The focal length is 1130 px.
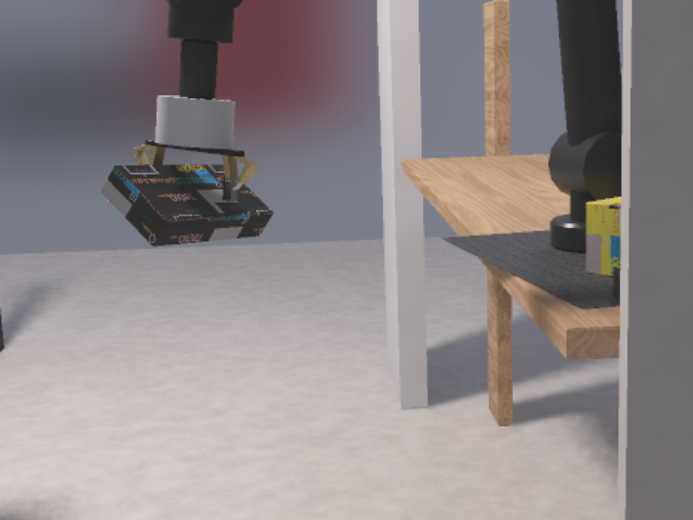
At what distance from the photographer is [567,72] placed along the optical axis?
4.461 feet

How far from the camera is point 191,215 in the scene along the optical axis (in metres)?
1.213

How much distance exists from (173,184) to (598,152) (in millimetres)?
499

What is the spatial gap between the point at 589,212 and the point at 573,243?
139mm

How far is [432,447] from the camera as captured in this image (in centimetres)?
272.6

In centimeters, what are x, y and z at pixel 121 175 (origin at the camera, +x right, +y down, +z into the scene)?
(-23.8, -9.0, 120.7)

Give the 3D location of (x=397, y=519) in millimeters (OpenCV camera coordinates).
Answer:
(104, 533, 2313)

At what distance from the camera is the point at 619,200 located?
1.240 m

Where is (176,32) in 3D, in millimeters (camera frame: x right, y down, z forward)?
(-182, -244, 1223)

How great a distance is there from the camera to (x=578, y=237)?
1.362m

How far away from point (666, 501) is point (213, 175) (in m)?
0.707

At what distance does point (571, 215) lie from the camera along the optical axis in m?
1.403

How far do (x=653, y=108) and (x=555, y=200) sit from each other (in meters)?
1.127

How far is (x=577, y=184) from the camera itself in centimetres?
136.2

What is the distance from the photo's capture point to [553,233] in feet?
4.585

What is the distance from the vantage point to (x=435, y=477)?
2533mm

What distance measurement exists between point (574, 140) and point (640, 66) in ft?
2.108
